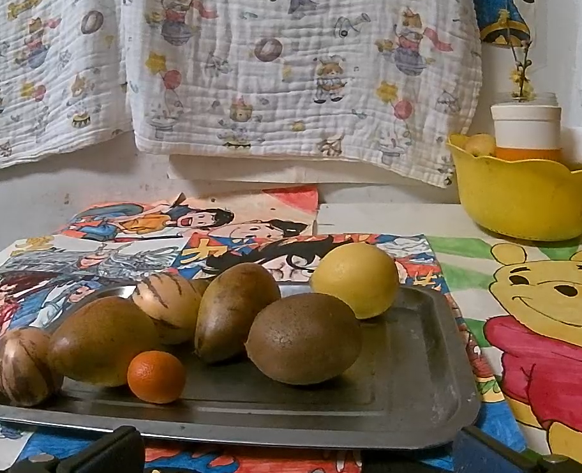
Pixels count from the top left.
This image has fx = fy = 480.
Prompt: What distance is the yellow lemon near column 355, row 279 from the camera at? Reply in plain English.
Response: From where the picture was taken, the yellow lemon near column 355, row 279 is about 32.5 centimeters away.

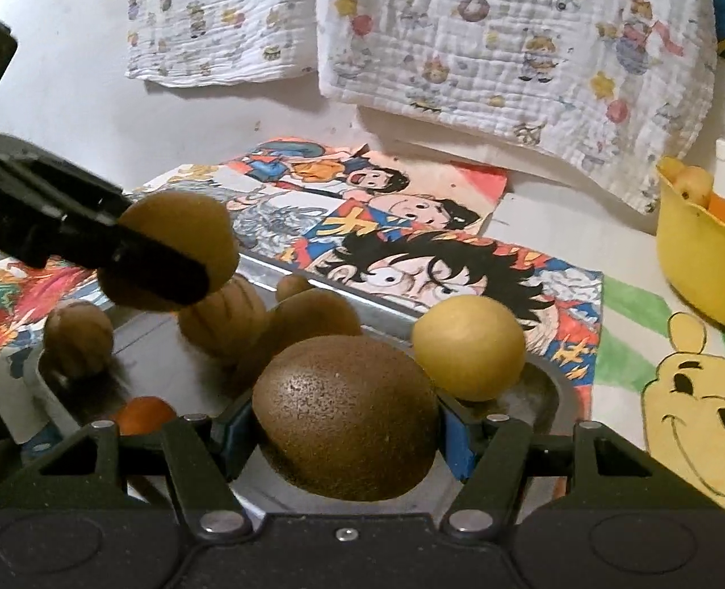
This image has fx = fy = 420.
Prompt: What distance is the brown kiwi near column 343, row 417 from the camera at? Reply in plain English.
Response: From where the picture was taken, the brown kiwi near column 343, row 417 is about 10.9 centimeters away.

